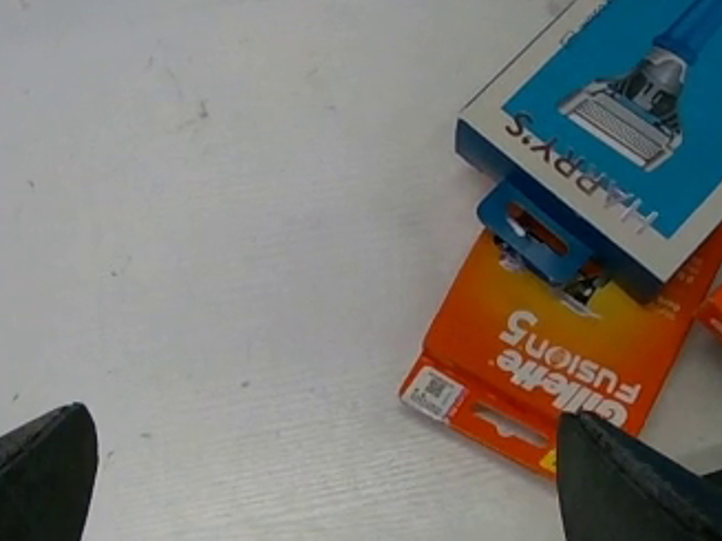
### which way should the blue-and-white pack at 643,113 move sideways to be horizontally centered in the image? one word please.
left

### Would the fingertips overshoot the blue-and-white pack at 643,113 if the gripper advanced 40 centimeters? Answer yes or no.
Yes.

